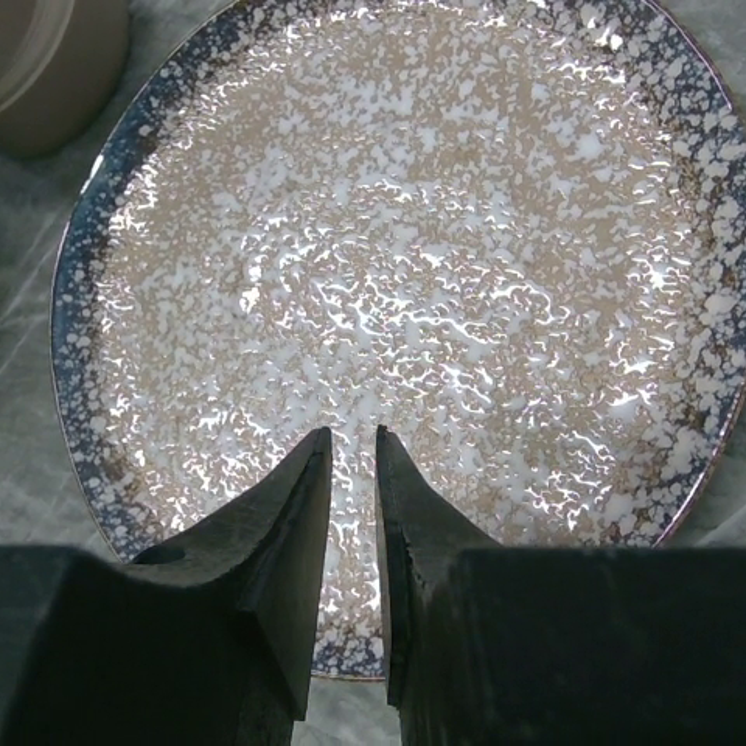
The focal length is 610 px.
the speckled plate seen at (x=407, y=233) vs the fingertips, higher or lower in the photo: Higher
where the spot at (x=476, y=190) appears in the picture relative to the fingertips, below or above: Above
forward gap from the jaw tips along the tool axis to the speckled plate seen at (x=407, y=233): 10.4 centimetres
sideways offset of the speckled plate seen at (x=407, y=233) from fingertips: Right 1.8 centimetres
